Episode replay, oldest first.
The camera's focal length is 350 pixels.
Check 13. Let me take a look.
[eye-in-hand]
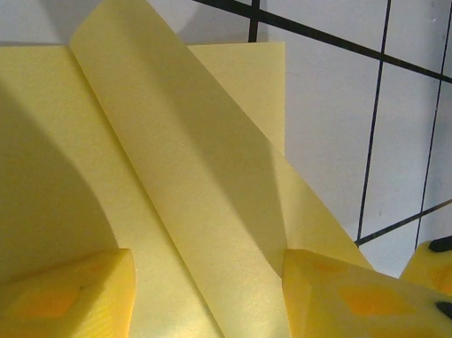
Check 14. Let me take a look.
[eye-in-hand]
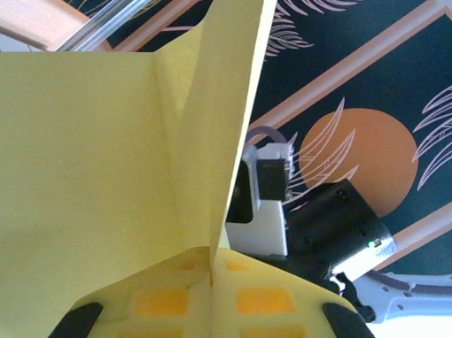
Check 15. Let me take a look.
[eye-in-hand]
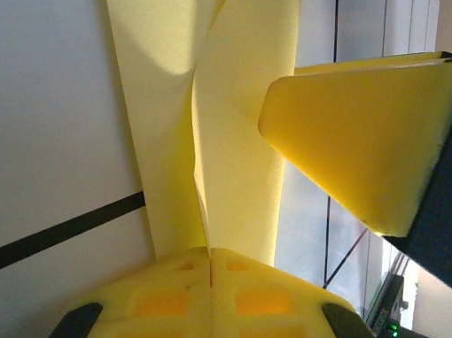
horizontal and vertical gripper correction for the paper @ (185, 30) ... 0.2 inches left; 2.3 inches up.
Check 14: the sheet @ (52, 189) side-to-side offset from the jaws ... 2.7 inches left.
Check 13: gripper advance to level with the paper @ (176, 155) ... 0.3 inches.
